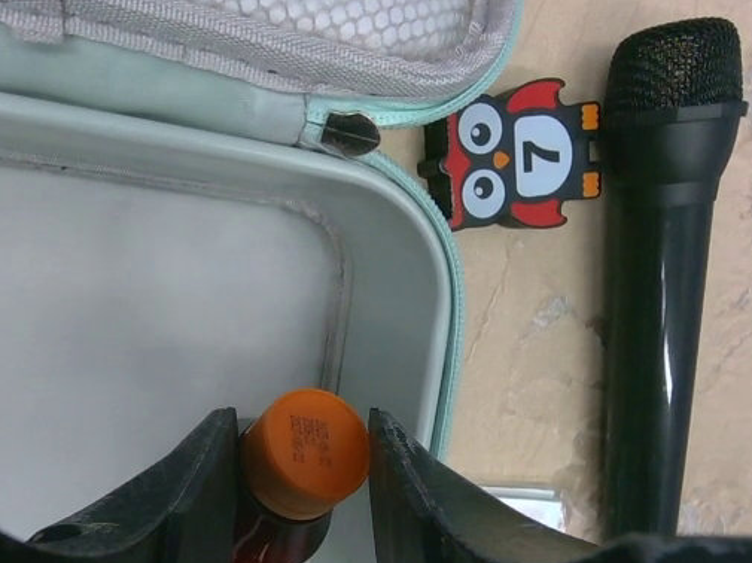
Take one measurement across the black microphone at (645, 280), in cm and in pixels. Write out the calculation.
Physical span ≈ 21.1 cm
Edges: (604, 525), (689, 20)
Span in pixels = √((689 - 604)² + (525 - 20)²) = 512 px
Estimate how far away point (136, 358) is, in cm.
20.6
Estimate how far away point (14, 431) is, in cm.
20.0
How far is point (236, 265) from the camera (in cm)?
20.7
